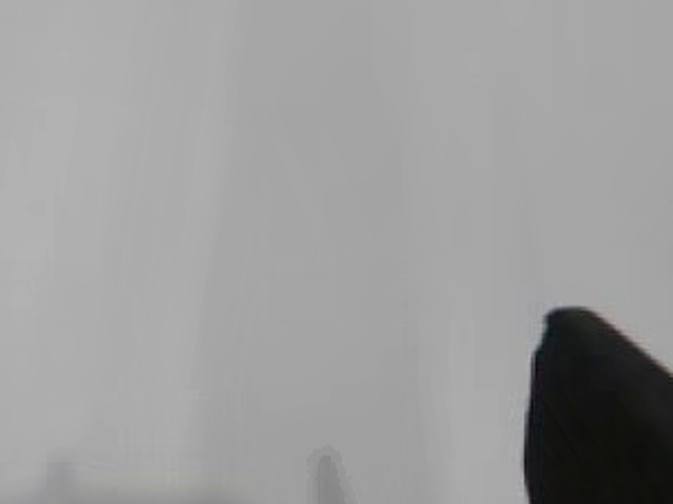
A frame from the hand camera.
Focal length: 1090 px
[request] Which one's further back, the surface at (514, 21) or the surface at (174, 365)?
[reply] Of the surface at (514, 21) and the surface at (174, 365), the more distant from the viewpoint is the surface at (514, 21).
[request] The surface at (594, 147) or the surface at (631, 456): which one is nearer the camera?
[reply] Looking at the surface at (594, 147) and the surface at (631, 456), the camera sits closer to the surface at (631, 456).
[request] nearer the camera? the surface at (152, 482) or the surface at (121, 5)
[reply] From the camera's viewpoint, the closer of the surface at (152, 482) and the surface at (121, 5) is the surface at (152, 482).
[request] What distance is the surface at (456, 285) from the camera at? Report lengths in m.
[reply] In camera coordinates, the surface at (456, 285) has a depth of 0.325 m.
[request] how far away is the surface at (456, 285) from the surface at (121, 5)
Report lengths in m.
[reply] Measured point to point, the surface at (121, 5) and the surface at (456, 285) are 0.154 m apart.
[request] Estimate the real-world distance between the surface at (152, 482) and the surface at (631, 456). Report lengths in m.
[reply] Measured point to point, the surface at (152, 482) and the surface at (631, 456) are 0.209 m apart.
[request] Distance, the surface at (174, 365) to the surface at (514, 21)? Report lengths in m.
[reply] The segment joining the surface at (174, 365) and the surface at (514, 21) has a length of 0.172 m.
